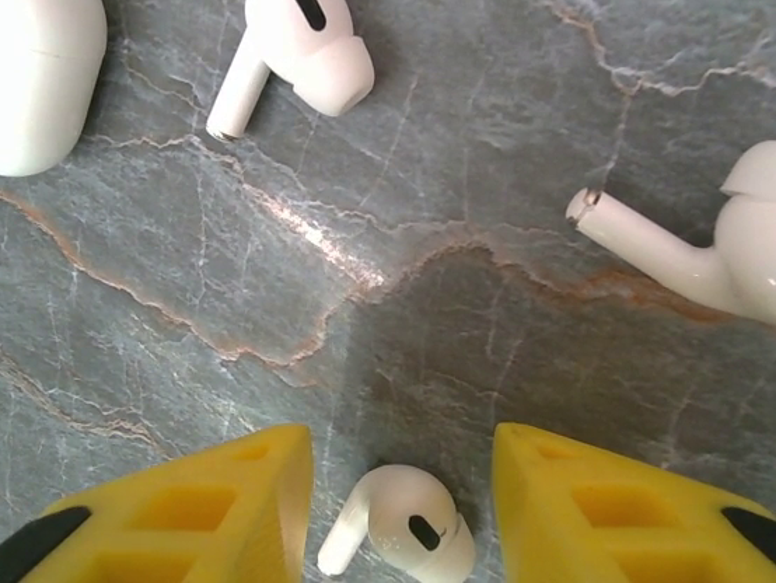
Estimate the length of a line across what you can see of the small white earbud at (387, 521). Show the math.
True size ≈ 2.4 cm
Edges: (338, 517), (468, 528)
Size in pixels = sqrt((468 - 338)^2 + (528 - 517)^2) = 130 px
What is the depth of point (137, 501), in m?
0.07
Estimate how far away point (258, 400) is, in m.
0.11
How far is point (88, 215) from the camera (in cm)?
11.5
